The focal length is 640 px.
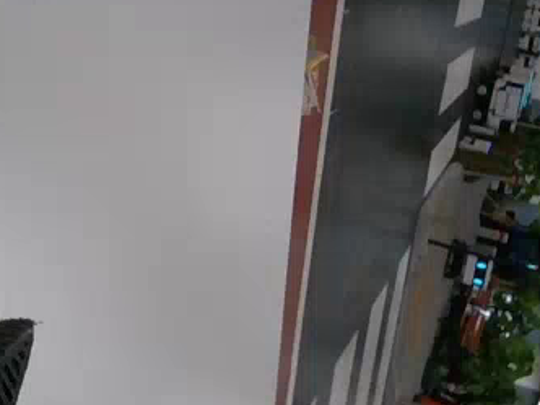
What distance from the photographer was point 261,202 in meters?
0.550

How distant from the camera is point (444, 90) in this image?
664.4 centimetres

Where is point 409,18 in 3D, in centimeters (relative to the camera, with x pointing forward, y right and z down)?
(453.1, 101.2, -133.8)

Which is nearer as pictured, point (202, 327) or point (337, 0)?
point (202, 327)

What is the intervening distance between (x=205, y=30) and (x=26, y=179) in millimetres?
158

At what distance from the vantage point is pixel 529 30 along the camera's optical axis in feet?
40.154

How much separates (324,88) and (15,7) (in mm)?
3050

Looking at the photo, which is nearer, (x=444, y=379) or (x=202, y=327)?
(x=202, y=327)

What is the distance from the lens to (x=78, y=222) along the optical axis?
336 mm

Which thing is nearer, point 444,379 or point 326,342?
point 326,342

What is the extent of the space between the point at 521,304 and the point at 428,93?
691.6 cm

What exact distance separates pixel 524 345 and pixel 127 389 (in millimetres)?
11797

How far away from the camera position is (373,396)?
696.9cm

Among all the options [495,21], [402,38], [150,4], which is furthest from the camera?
[495,21]

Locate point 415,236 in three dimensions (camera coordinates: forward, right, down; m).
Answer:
(6.972, 1.591, 0.366)

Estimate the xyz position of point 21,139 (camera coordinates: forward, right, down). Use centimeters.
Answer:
(28.3, -10.9, -2.8)

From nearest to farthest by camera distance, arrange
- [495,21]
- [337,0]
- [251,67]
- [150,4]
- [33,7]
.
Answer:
[33,7], [150,4], [251,67], [337,0], [495,21]

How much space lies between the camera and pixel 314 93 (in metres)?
2.158

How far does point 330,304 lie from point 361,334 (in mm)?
1367

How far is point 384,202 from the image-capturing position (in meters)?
5.236

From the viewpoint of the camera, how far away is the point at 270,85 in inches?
19.91

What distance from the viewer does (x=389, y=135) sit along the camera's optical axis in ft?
15.748

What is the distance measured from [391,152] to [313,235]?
63.54 inches
